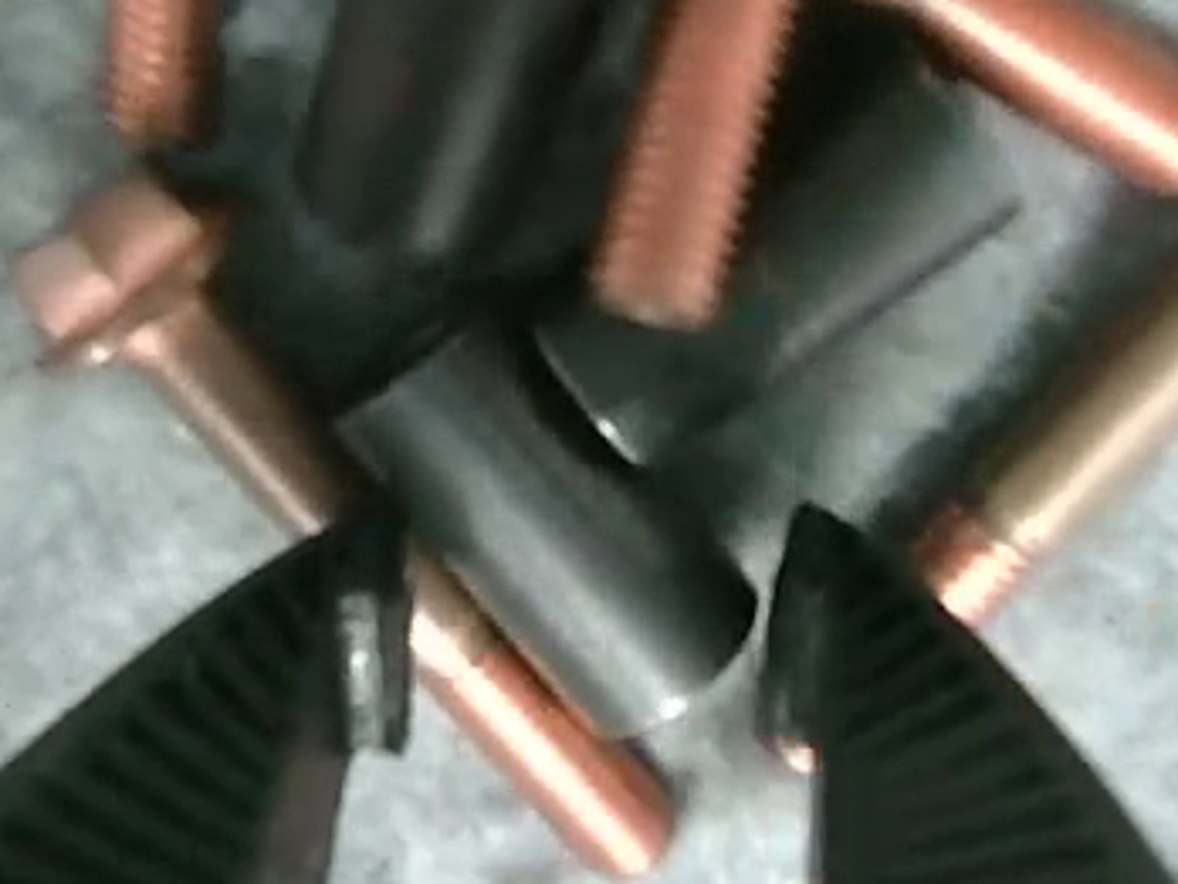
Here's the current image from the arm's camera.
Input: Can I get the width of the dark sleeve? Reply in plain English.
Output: 1.5 centimetres wide.
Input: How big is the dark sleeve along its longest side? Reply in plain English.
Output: 3.3 centimetres end to end.
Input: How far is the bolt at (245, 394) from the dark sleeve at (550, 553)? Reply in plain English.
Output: Around 2.6 centimetres.
